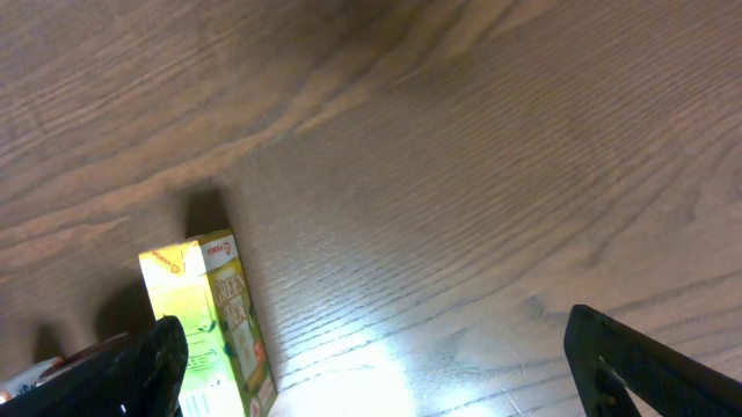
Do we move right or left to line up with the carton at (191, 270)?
left
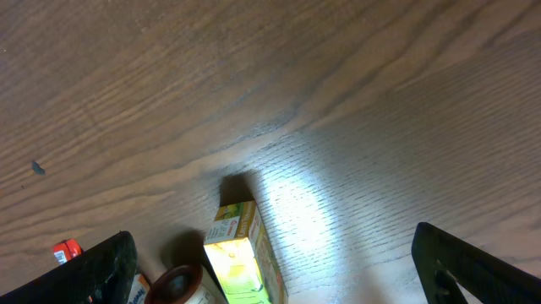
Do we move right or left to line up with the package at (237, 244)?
left
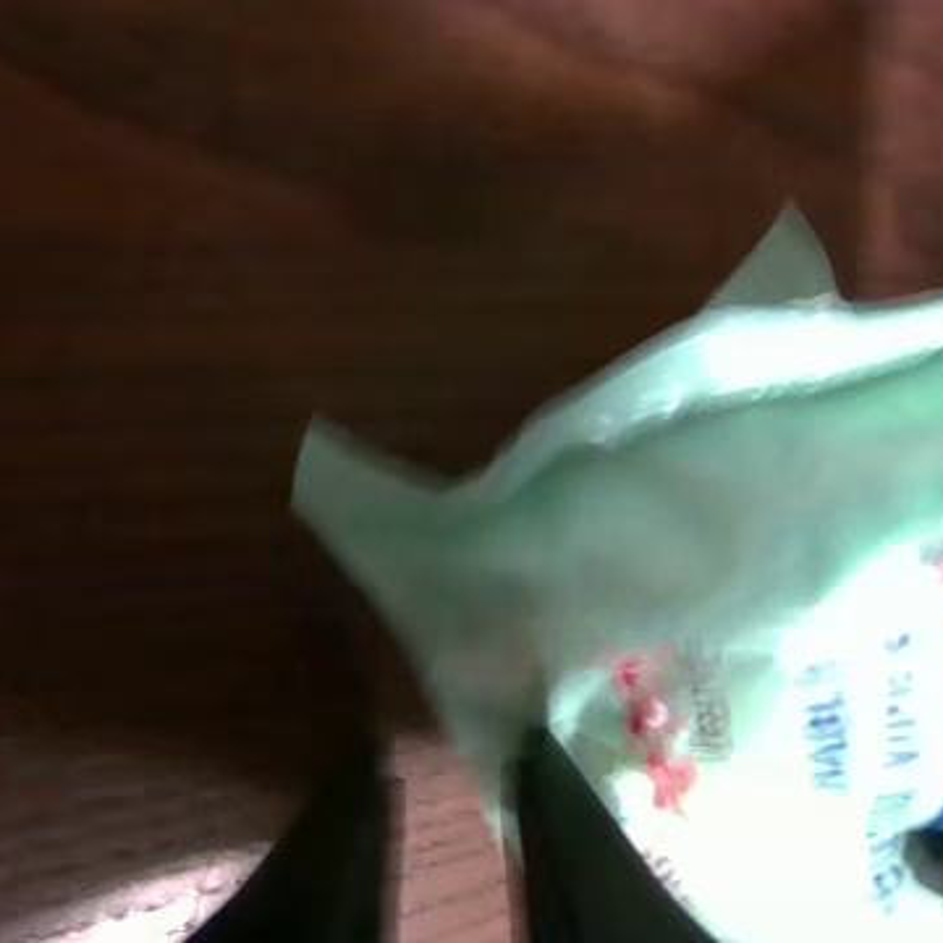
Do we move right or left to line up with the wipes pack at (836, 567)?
right
